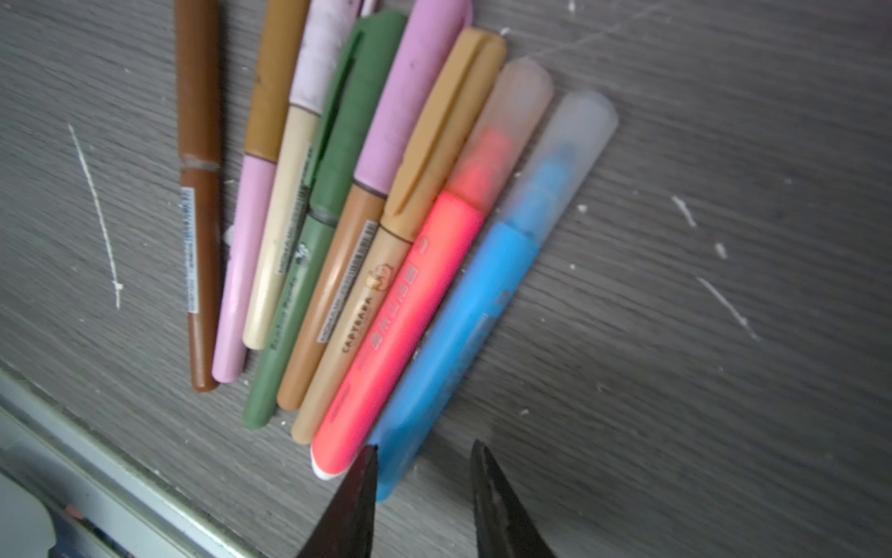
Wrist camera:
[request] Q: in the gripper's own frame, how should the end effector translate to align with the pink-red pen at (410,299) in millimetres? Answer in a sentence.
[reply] The alignment correction needed for the pink-red pen at (410,299) in the tool frame is 4 mm left and 41 mm up.
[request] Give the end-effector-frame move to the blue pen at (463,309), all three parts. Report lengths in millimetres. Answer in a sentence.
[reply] Getting the fingertips onto the blue pen at (463,309) requires moving 11 mm right, 40 mm up and 15 mm forward.
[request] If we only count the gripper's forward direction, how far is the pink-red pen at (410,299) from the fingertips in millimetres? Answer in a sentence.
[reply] Projected onto the approach axis, the distance from the fingertips to the pink-red pen at (410,299) comes to 20 mm.
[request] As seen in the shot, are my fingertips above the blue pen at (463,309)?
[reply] No.
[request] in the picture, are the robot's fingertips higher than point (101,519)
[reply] Yes.
